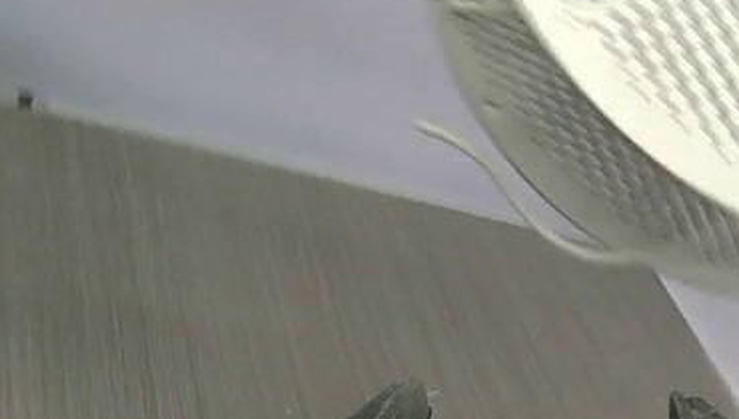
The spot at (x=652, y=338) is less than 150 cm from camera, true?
yes
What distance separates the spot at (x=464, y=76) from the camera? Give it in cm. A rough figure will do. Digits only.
24
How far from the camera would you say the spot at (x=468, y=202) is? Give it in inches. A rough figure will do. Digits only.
35
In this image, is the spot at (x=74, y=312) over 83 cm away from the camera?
no
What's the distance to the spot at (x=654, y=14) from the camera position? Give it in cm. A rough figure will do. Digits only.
16
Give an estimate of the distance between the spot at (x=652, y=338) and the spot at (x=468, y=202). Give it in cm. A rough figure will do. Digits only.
23
